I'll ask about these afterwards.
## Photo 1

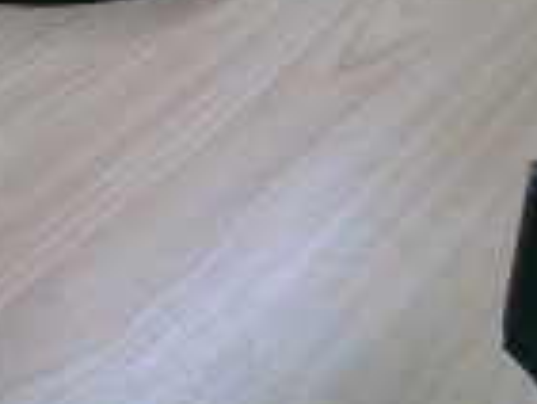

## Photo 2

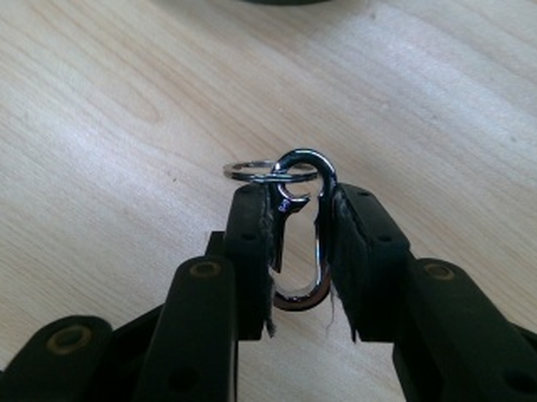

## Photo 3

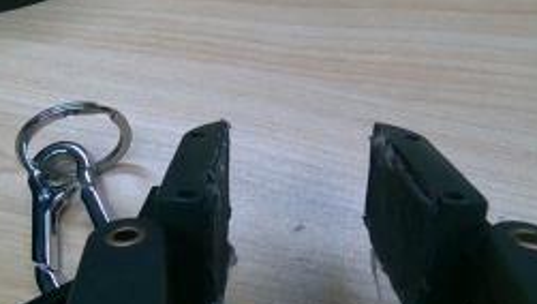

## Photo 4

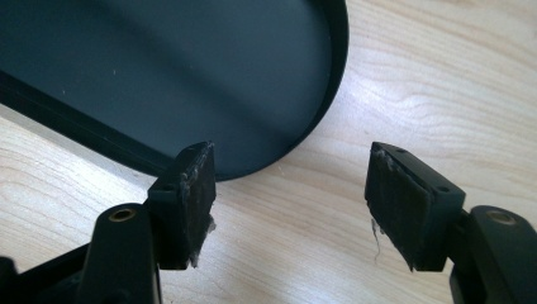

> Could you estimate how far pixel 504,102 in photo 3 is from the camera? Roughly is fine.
0.15 meters
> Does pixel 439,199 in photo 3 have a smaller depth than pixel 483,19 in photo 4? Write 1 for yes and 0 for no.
1
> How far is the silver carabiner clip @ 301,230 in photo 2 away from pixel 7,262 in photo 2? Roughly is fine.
0.13 meters
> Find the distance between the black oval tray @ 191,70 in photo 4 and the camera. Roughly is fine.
0.16 meters
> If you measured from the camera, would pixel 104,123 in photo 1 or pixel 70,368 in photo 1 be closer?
pixel 70,368 in photo 1
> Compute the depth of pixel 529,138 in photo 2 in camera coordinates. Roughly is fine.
0.14 meters
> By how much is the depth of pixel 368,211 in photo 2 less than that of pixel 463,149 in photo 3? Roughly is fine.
0.06 meters
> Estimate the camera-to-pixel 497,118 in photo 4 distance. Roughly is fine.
0.17 meters
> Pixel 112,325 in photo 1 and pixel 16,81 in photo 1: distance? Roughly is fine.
0.08 meters
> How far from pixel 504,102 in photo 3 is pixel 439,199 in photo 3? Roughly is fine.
0.10 meters
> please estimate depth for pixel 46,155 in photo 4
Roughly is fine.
0.16 meters
